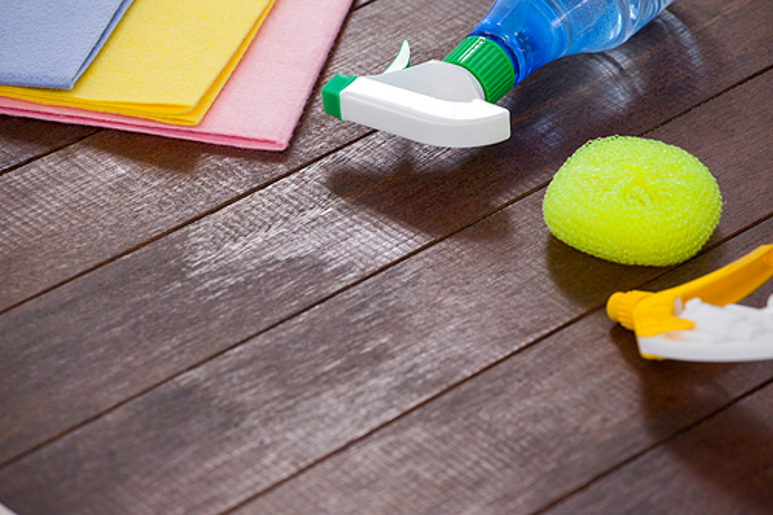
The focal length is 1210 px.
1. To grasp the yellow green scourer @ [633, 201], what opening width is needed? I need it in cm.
8.0 centimetres
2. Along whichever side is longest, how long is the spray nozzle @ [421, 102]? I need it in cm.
9.3 centimetres
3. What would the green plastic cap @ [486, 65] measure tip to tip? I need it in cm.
3.4 centimetres
